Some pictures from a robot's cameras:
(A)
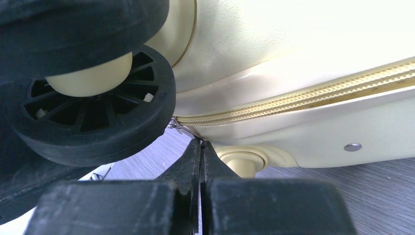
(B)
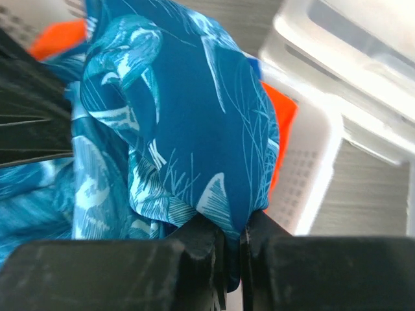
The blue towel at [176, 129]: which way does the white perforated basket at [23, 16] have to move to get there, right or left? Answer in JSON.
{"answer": "right"}
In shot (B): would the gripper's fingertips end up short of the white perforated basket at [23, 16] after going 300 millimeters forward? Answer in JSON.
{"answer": false}
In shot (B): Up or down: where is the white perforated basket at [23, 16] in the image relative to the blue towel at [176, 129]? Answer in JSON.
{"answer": "up"}
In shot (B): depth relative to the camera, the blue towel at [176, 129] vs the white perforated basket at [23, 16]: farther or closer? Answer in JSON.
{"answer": "closer"}
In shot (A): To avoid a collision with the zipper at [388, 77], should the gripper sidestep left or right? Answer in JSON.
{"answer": "left"}
